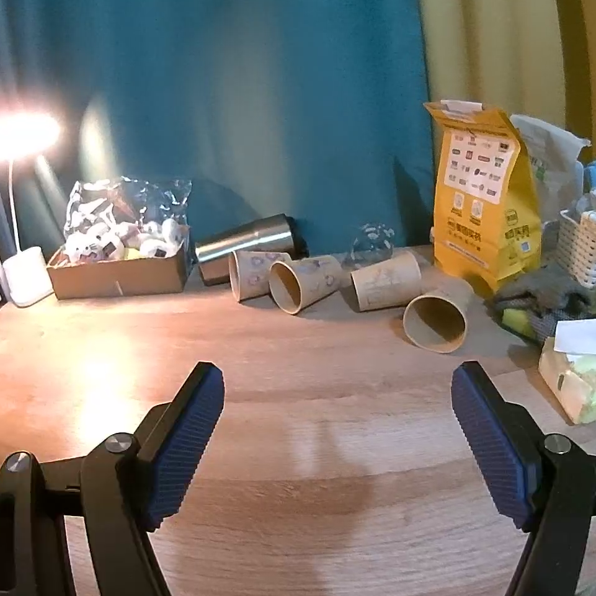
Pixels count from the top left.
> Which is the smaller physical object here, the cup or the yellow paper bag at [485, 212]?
the cup
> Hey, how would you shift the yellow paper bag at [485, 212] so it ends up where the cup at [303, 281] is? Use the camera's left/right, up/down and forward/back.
22.9 cm left, 8.7 cm down, 2.2 cm forward
